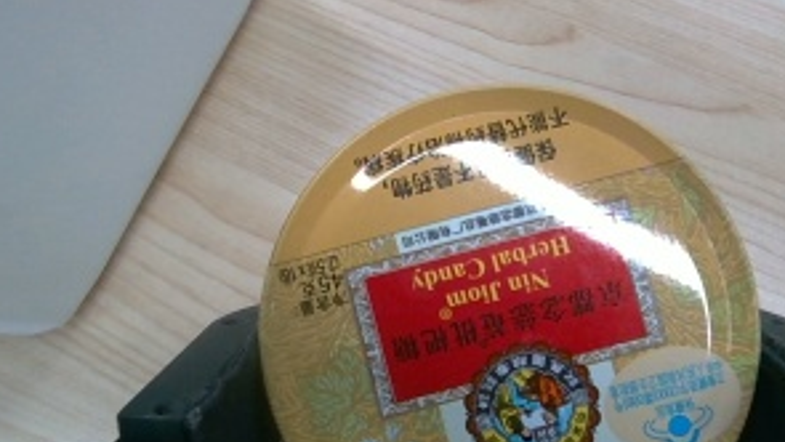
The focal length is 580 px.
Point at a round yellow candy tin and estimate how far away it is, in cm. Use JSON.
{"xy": [509, 326], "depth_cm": 7.3}
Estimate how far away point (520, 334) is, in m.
0.07
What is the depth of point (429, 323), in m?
0.07
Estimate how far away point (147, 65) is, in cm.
16.7
